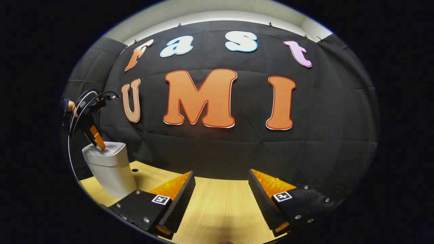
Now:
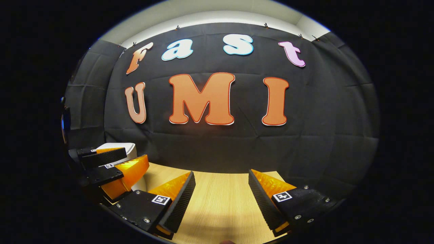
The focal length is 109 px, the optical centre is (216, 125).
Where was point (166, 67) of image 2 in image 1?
[163, 64]
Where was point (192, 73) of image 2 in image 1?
[190, 69]
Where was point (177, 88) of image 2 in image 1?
[173, 85]
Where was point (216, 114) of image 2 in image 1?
[215, 115]
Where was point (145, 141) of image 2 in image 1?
[140, 141]
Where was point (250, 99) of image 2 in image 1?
[254, 99]
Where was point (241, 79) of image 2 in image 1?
[244, 77]
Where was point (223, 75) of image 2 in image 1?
[224, 71]
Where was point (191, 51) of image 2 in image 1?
[191, 47]
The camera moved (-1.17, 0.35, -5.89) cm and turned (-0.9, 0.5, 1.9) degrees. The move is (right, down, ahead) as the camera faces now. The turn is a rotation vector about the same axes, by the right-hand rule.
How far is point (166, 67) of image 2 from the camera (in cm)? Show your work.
Match in image 1: (163, 64)
Lens distortion: too large to triangulate
Depth by eye ~ 54.8 cm
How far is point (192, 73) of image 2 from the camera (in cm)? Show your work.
Match in image 1: (190, 69)
Lens distortion: too large to triangulate
Depth by eye ~ 53.0 cm
